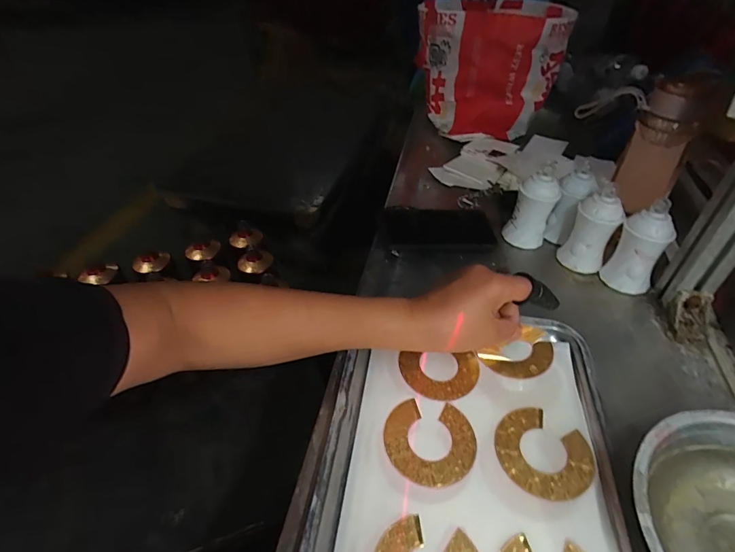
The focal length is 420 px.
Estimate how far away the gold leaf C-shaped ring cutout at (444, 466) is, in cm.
38.9
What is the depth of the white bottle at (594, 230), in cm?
56.5
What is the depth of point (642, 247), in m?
0.505
